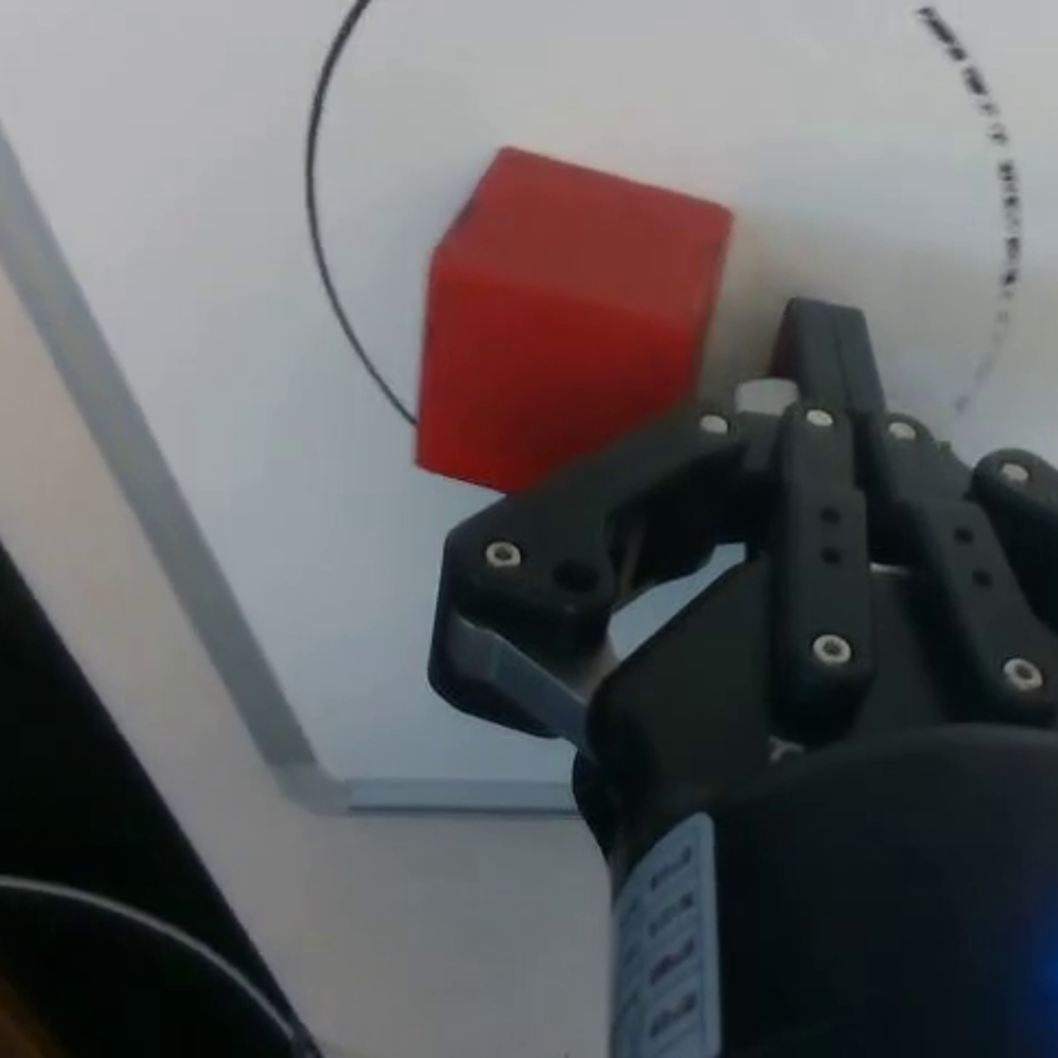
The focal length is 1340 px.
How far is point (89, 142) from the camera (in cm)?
29.3
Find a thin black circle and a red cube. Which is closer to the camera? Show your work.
Thin black circle: at (342, 42), depth ~ 26.7 cm
Red cube: at (574, 276), depth ~ 23.4 cm
Depths: 23.4 < 26.7
Closer: red cube
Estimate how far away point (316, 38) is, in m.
0.267
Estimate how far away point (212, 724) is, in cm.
43.4
